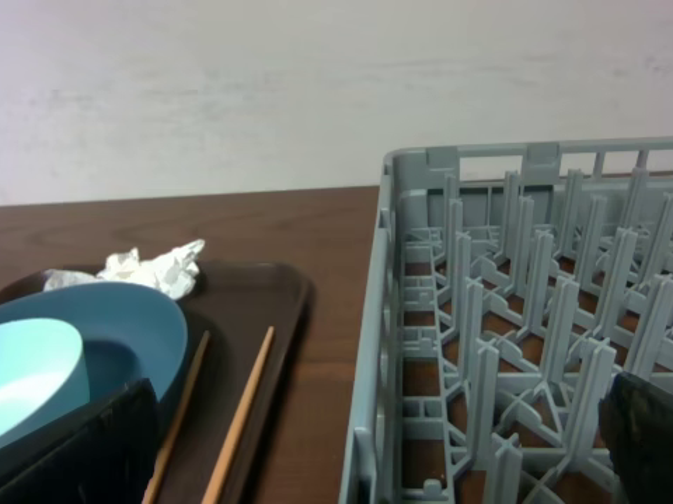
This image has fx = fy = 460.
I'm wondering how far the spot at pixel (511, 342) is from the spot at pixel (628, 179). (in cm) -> approximately 21.9 centimetres
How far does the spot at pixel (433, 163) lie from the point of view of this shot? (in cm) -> approximately 43.1 centimetres
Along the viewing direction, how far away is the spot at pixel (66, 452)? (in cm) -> approximately 7.2 centimetres
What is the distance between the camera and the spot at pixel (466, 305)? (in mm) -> approximately 255 millimetres
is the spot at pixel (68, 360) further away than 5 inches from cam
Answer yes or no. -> yes
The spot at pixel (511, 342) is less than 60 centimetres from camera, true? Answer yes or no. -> yes
